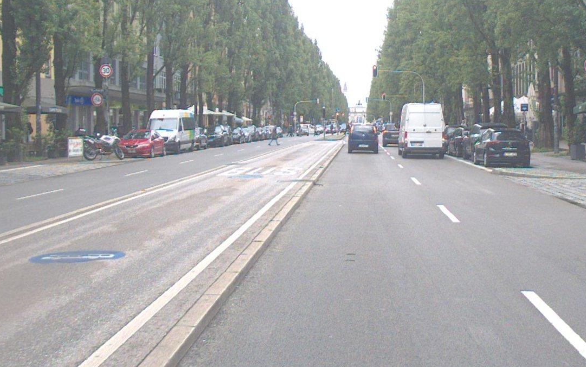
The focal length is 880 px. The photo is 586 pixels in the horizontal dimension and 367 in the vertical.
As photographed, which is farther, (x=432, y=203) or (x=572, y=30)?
(x=572, y=30)

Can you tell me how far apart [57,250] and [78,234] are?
1.72 meters

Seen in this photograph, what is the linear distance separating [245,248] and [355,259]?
4.37 ft

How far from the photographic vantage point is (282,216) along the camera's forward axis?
13953 millimetres

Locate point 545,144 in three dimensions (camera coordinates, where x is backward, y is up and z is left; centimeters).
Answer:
(-4652, 198, -1367)

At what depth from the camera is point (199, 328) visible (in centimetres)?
634

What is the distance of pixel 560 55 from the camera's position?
36.1 meters

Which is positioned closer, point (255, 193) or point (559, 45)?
point (255, 193)

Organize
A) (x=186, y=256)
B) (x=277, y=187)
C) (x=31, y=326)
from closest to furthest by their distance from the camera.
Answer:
(x=31, y=326), (x=186, y=256), (x=277, y=187)

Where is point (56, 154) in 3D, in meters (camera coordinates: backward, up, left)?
(-45.71, 1.44, 11.93)

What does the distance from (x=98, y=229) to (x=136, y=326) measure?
6.28m

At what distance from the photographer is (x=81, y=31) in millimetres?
41369

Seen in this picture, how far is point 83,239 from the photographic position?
37.8 ft

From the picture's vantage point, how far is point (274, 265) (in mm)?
9786

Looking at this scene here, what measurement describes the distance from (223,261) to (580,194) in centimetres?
1180

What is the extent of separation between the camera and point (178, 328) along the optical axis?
248 inches

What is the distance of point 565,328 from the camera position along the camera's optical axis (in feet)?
21.5

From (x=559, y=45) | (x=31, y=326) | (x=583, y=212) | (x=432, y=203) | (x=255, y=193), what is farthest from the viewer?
(x=559, y=45)

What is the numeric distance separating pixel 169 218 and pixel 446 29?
192 ft

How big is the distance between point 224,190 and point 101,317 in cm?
1239

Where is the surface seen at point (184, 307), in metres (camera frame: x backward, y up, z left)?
(-7.15, -0.93, 0.86)

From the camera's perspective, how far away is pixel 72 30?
41.4m

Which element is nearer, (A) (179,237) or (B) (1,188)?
(A) (179,237)
